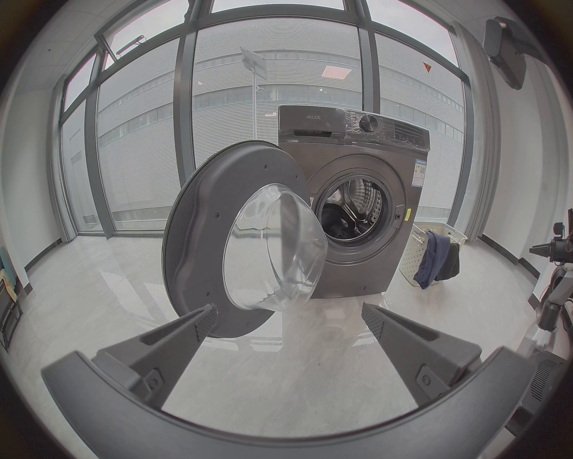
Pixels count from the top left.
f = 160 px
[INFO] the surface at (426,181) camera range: 48.7 inches
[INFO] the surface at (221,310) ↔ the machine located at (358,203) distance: 32.3 inches
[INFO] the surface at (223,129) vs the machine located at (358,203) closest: the machine located at (358,203)
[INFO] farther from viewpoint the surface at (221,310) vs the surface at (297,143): the surface at (297,143)
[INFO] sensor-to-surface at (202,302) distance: 8.0 inches
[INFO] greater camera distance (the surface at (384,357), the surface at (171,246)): the surface at (384,357)
